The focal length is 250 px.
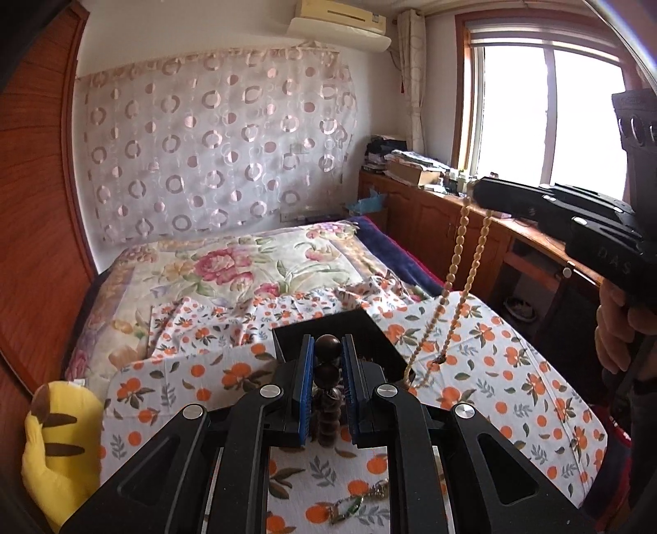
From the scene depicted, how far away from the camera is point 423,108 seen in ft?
5.71

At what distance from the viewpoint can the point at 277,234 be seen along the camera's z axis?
4.388 ft

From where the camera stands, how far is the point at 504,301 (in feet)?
4.58

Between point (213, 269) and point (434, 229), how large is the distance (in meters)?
1.38

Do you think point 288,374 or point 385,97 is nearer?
point 288,374

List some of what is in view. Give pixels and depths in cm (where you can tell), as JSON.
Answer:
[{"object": "pale bead necklace", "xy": [456, 263]}, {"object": "orange-print cloth", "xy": [493, 370], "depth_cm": 31.1}, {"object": "black box", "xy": [372, 329], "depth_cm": 32.3}, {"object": "dark bead bracelet", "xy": [327, 372]}, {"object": "green chain", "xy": [355, 503]}]

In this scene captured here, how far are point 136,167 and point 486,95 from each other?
9.137 feet

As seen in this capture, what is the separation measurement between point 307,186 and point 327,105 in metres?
0.75

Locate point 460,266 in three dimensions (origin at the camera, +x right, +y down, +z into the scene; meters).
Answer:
(0.841, -0.083, 1.447)

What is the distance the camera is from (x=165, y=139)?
1.37m

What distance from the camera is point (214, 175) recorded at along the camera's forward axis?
5.578 feet

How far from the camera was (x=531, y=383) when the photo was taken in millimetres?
280

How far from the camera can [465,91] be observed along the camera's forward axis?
1.35 metres

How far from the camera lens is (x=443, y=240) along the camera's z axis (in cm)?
153.1

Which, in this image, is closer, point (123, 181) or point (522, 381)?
point (522, 381)

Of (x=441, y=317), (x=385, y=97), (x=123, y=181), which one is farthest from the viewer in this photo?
(x=385, y=97)

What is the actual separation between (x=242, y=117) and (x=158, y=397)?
76.67 inches

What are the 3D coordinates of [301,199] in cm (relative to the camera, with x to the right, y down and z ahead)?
(-22.9, -69.4, 211.0)
